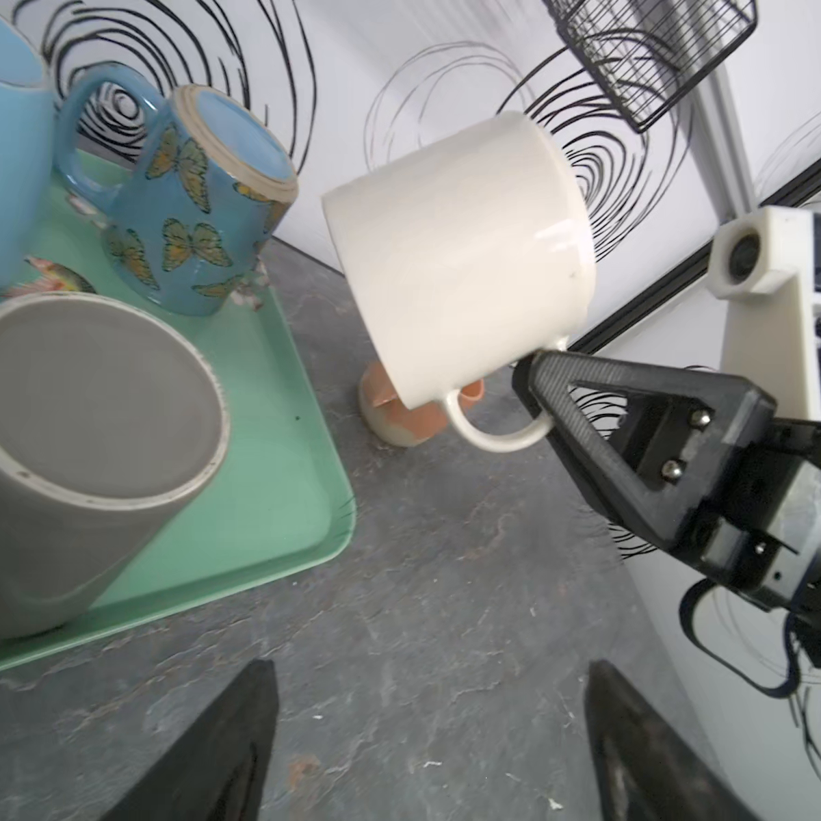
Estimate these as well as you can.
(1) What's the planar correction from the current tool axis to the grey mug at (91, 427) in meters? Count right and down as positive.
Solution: [-0.099, -0.024]
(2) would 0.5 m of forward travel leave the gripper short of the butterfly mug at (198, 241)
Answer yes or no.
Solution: No.
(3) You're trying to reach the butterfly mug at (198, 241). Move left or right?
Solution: left
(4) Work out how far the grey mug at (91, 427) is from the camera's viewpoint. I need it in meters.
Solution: 0.136
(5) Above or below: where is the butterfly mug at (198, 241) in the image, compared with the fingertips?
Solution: Above.
